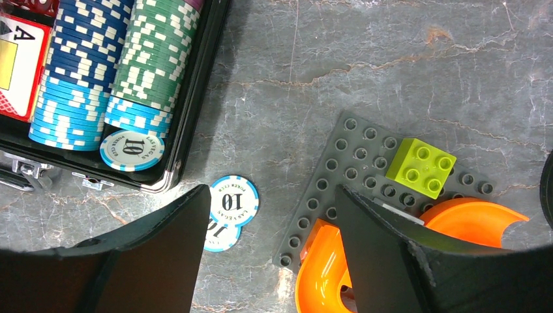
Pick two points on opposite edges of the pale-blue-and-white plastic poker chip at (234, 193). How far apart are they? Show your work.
Physical size: about 3.9 cm
Edge pixels: (234, 175), (235, 226)
Size in pixels = sqrt((235 - 234)^2 + (226 - 175)^2) = 51 px
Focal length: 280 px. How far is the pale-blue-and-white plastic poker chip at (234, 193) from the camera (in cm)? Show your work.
Depth = focal length * physical size / size in pixels = 280 * 3.9 / 51 = 21.4 cm
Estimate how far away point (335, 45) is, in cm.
21.0
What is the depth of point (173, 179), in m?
0.19
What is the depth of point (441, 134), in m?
0.21
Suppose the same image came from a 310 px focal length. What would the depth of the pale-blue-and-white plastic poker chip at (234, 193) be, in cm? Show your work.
Depth = focal length * physical size / size in pixels = 310 * 3.9 / 51 = 23.7 cm
